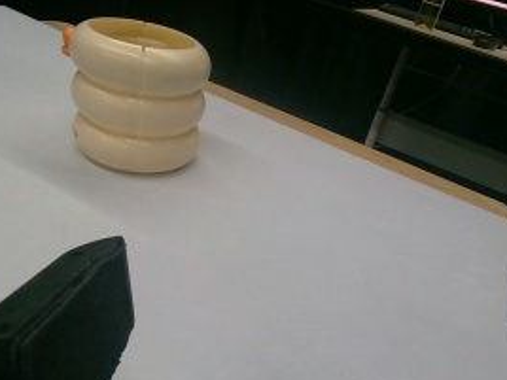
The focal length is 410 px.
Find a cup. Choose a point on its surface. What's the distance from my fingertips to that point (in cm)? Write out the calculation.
Where the fingertips would meet: at (315, 248), depth ≈ 11.2 cm
Cup: at (139, 95), depth ≈ 29.3 cm
Ahead = object depth − fingertip depth = 29.3 − 11.2 = 18.1 cm
Right of the fingertips ≈ -11.2 cm
Down from the fingertips ≈ -9.9 cm
Total distance = √(ahead² + right² + down²) = √(18.1² + (-11.2)² + (-9.9)²) = 23.5 cm
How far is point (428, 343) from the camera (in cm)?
25.4
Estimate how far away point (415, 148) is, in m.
1.81
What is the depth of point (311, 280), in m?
0.28
